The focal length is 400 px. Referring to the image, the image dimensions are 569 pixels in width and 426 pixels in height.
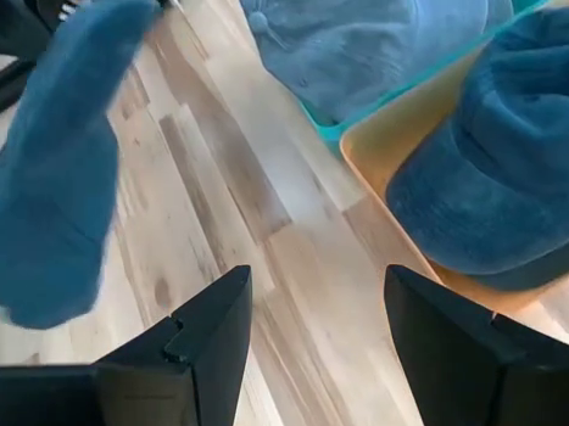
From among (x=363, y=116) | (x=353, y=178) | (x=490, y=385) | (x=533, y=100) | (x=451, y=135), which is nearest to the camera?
(x=490, y=385)

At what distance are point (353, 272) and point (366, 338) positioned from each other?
0.191 ft

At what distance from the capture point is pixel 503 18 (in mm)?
372

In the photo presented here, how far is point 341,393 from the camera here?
315 millimetres

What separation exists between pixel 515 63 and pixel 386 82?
11.6 cm

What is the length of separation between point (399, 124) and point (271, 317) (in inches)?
8.14

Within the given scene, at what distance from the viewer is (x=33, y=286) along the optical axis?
206mm

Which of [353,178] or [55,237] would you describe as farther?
[353,178]

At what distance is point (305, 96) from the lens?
36.4cm

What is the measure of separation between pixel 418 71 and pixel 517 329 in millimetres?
327

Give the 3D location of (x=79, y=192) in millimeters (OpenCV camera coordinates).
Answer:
(-110, -11, 211)

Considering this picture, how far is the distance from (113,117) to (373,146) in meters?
0.378

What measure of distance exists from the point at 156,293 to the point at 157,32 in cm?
40.8

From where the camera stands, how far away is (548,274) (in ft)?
0.948

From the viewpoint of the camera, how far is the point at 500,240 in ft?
0.914

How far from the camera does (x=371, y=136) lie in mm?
345

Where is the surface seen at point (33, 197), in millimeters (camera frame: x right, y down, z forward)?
(-124, -8, 194)

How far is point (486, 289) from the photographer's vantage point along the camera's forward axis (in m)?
0.305

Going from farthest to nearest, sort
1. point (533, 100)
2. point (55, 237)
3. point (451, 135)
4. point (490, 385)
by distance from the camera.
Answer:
point (451, 135) > point (533, 100) > point (55, 237) > point (490, 385)

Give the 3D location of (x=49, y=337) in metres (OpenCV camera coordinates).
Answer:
(-0.257, 0.136, 0.430)

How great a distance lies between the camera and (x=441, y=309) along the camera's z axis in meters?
0.076

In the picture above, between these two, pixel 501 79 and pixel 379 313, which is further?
pixel 379 313

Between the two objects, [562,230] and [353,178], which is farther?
[353,178]
